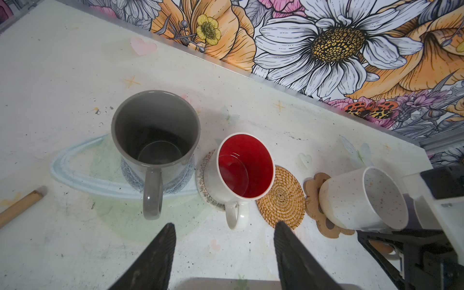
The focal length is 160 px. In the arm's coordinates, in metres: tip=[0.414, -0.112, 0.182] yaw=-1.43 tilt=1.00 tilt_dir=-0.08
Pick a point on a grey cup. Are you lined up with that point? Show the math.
Grey cup: at (155, 124)
Where the gripper would land if lowered straight down: (187, 235)
Gap right in the image ≈ -0.063 m
Gap up in the image ≈ 0.121 m
Image right, in the arm's axes = (cos(yaw), sin(yaw)) = (cos(-1.43), sin(-1.43)) = (0.140, -0.990)
Image up, in the arm's axes = (-sin(yaw), cos(yaw)) = (0.990, 0.140)
Move = gap right × image right + gap up × image up = -0.063 × (0.140, -0.990) + 0.121 × (0.990, 0.140) = (0.111, 0.079) m
Target = tip + move = (0.414, -0.112) + (0.111, 0.079) = (0.525, -0.033) m
Distance to move = √(0.111² + 0.079²) = 0.136 m
Lined up (within 0.02 m)? 0.136 ≥ 0.02, so no
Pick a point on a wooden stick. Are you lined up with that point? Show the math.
Wooden stick: at (34, 196)
Where the gripper would land if lowered straight down: (187, 235)
Gap right in the image ≈ -0.183 m
Gap up in the image ≈ 0.038 m
Image right, in the arm's axes = (cos(yaw), sin(yaw)) = (cos(-1.43), sin(-1.43)) = (0.140, -0.990)
Image up, in the arm's axes = (-sin(yaw), cos(yaw)) = (0.990, 0.140)
Move = gap right × image right + gap up × image up = -0.183 × (0.140, -0.990) + 0.038 × (0.990, 0.140) = (0.012, 0.186) m
Target = tip + move = (0.414, -0.112) + (0.012, 0.186) = (0.426, 0.074) m
Distance to move = √(0.012² + 0.186²) = 0.186 m
Lined up (within 0.02 m)? 0.186 ≥ 0.02, so no
